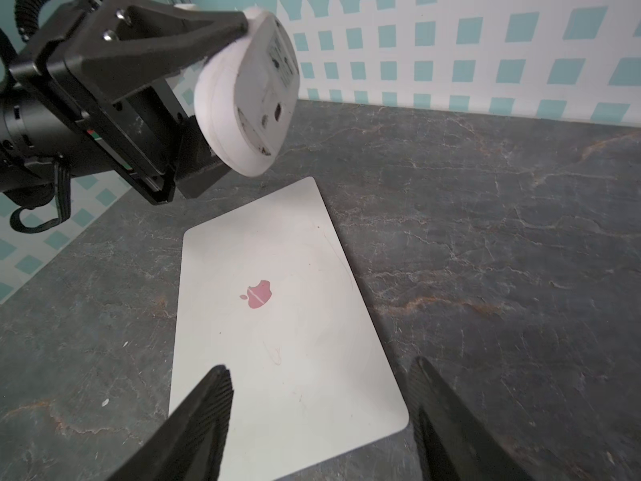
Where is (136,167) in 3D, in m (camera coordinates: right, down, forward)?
(-0.117, -0.043, 0.166)

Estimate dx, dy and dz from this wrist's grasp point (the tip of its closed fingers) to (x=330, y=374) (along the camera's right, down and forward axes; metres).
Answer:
(0.011, 0.066, 0.153)

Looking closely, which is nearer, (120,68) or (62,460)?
(120,68)

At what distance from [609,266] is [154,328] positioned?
0.48 metres

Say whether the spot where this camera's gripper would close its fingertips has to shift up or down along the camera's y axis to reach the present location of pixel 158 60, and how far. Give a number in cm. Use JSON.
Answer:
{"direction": "up", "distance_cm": 13.0}

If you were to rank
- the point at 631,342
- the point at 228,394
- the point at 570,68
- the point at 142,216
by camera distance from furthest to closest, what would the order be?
1. the point at 142,216
2. the point at 570,68
3. the point at 631,342
4. the point at 228,394

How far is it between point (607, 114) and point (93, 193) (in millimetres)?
896

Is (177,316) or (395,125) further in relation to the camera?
(395,125)

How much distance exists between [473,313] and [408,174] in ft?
0.63

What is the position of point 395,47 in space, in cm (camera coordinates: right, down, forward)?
(12.5, -30.2, 44.7)

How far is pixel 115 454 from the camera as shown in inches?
10.32

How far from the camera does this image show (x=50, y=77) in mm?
123

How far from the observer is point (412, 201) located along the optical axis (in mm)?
348

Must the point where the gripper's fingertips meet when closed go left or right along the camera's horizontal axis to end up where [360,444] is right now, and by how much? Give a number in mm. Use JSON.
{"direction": "right", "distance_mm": 33}

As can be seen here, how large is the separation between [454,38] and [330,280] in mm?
384

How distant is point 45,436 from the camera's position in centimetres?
29.1

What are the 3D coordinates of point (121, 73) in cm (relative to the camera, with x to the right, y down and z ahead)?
(-9.5, -7.4, 12.4)

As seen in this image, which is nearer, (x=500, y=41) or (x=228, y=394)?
(x=228, y=394)

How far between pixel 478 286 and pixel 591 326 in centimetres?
8.3

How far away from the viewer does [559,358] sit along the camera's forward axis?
0.729 feet

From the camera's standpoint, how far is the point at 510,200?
12.34 inches

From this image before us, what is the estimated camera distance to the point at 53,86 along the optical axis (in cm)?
12.7

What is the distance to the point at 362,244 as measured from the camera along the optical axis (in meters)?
0.33

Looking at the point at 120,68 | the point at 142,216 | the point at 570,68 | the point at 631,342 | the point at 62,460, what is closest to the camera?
the point at 120,68

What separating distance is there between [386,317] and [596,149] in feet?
1.04

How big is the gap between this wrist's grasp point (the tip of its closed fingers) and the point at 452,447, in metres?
0.04

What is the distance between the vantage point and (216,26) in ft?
0.43
